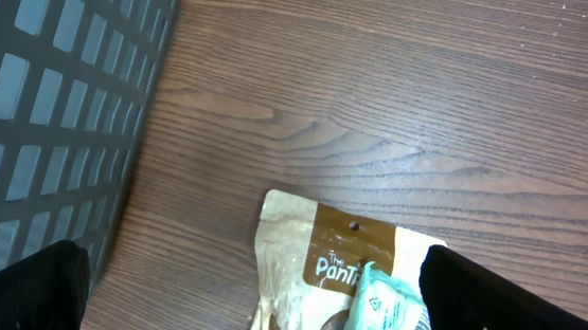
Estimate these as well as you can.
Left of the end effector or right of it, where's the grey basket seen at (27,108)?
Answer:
The grey basket seen at (27,108)? left.
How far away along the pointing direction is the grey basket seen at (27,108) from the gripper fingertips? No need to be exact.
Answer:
Approx. 7 cm.
